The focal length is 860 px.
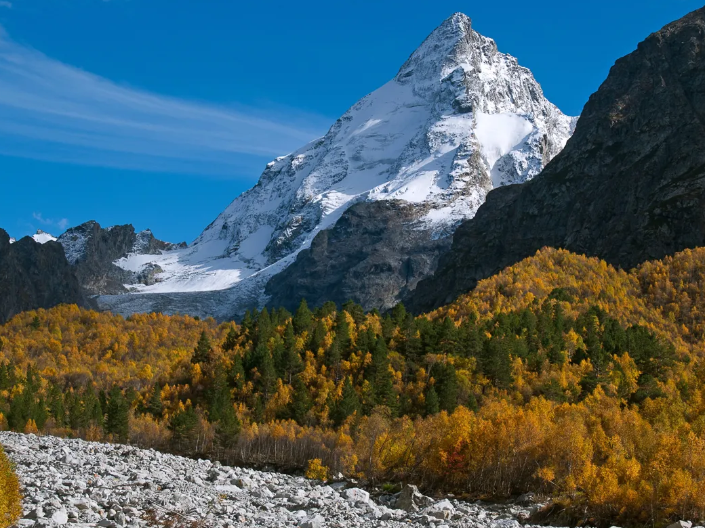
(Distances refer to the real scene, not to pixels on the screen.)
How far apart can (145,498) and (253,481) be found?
20997 millimetres

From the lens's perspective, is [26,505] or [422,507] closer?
[26,505]

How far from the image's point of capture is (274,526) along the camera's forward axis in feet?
178

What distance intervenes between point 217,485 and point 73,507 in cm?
2193

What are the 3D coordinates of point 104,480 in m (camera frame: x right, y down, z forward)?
(-16.66, 14.56, 57.69)

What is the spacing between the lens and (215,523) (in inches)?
2019

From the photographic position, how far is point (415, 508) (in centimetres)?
7482

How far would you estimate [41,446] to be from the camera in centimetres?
7591

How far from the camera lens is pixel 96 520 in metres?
46.1

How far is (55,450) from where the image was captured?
241ft

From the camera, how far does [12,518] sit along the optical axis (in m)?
42.7

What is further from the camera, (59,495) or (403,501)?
(403,501)

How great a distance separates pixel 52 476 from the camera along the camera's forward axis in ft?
184

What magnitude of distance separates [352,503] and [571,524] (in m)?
22.1

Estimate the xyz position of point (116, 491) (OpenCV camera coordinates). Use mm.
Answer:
(-15050, 14474, 54814)

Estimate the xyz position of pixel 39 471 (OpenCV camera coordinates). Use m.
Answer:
(-21.14, 14.02, 58.05)

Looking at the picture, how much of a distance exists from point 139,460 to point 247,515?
22.1 metres

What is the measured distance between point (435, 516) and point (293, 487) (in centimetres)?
1396

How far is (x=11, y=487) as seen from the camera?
45.3m

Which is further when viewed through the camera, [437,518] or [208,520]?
[437,518]

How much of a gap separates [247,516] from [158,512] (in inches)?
296
